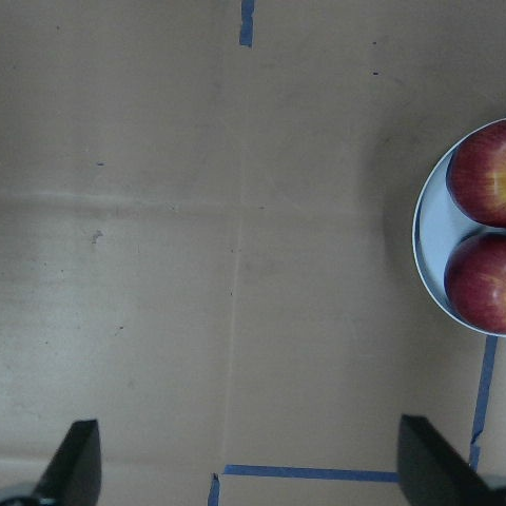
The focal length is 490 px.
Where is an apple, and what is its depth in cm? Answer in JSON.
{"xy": [497, 166], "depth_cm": 34.1}
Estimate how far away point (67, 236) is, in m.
0.413
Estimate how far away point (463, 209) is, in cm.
37.6
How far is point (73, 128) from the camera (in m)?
0.401
